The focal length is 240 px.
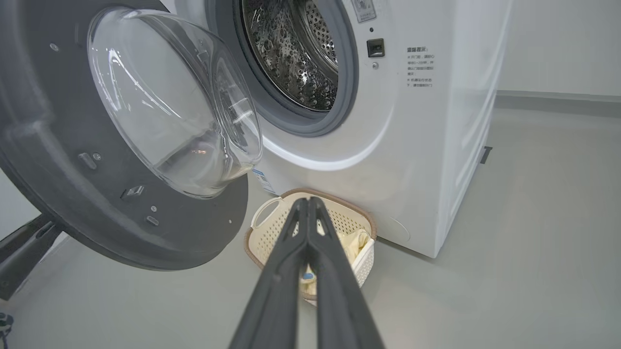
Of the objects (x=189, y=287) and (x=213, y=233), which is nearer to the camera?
(x=213, y=233)

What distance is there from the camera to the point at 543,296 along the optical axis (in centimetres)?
43.5

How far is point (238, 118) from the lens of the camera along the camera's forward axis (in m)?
0.37

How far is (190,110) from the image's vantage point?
11.78 inches

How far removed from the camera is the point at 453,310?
46.4cm

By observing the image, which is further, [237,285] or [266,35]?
[237,285]

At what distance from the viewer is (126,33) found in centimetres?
24.2

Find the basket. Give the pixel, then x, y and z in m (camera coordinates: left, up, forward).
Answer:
[272,228], at (0.095, -0.146, 0.637)

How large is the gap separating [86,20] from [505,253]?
2.510 feet

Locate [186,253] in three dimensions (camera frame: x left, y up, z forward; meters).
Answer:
(0.147, -0.098, 0.290)

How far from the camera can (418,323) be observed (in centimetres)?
46.6

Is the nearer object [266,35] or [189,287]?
[266,35]

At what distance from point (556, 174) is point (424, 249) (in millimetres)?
438

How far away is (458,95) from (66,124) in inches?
15.48

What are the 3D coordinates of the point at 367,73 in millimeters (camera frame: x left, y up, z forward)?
(-81, 136, 333)

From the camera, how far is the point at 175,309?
2.136 feet

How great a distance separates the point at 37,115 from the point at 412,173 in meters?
0.43

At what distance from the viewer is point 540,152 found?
67.0cm
